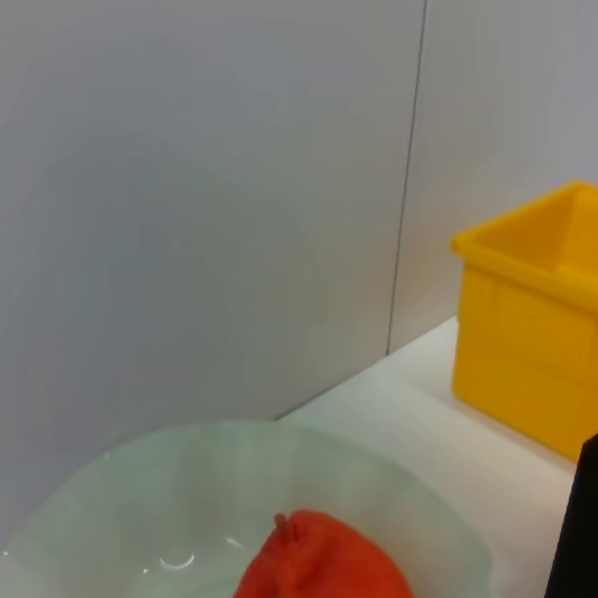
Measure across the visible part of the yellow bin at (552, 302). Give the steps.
Physical size ≈ 16.0 cm
Edges: (547, 196), (547, 445)
Size in pixels = 445 - 196 = 249 px
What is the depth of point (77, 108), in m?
0.349
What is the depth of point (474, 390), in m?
0.530
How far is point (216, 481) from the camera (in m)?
0.437
